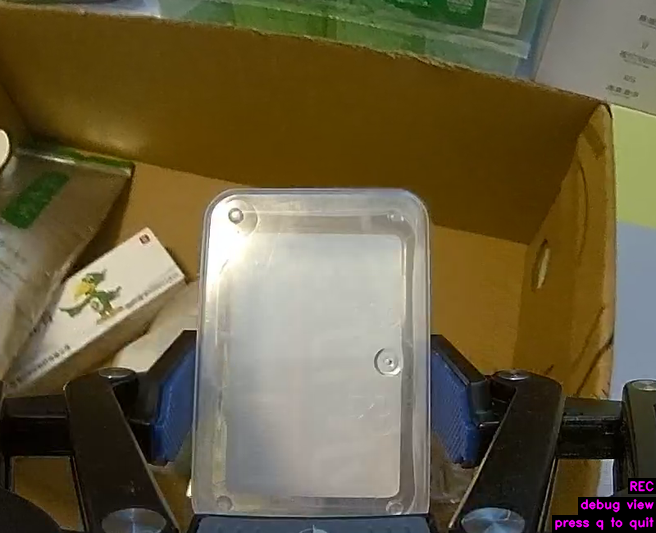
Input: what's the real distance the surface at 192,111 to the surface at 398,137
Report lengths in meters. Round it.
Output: 0.11 m
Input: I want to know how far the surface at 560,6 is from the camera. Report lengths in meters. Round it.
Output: 0.34 m
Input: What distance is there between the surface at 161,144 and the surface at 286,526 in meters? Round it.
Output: 0.32 m
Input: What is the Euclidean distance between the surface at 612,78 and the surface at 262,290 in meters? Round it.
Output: 0.35 m
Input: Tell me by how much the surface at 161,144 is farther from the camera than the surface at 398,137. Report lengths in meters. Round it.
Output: 0.06 m
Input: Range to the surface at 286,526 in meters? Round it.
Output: 0.06 m
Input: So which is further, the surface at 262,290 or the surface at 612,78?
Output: The surface at 612,78
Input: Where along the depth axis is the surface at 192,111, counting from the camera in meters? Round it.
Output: 0.31 m
